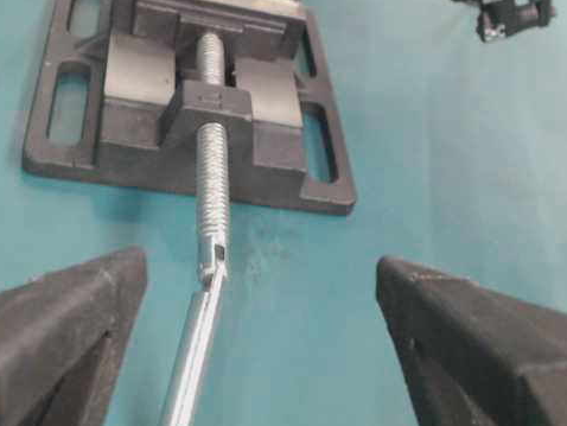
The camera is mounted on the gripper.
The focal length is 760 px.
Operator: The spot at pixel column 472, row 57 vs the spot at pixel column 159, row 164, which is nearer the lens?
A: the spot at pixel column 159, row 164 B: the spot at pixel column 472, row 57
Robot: A: the spot at pixel column 159, row 164
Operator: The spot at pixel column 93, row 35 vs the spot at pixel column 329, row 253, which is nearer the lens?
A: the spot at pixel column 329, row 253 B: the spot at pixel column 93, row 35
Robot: A: the spot at pixel column 329, row 253
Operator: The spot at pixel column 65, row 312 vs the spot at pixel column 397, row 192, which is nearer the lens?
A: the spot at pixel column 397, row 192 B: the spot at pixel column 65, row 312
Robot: B: the spot at pixel column 65, row 312
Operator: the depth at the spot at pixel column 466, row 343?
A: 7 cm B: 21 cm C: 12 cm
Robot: C: 12 cm
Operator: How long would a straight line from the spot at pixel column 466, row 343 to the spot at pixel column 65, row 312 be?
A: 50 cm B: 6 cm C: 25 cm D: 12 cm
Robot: B: 6 cm
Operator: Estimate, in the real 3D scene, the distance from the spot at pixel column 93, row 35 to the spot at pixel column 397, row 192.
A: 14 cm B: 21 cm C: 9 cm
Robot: B: 21 cm
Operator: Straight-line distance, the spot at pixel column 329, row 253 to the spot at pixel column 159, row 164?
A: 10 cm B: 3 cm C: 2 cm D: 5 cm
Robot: A: 10 cm
